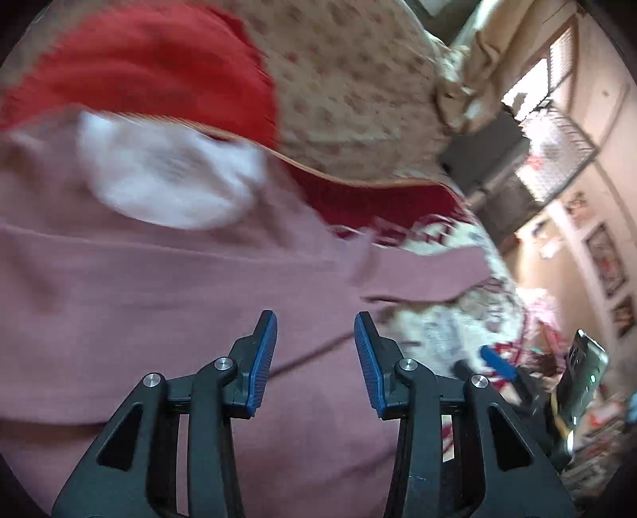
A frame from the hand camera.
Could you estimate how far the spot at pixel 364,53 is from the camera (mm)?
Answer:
379 mm
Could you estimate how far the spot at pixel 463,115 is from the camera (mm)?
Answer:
595 mm
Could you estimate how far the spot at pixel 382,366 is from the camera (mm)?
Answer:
80 mm
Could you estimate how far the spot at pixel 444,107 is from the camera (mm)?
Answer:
579 mm
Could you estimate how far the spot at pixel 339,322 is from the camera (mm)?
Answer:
230 mm
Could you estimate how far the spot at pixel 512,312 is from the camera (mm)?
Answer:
416 mm
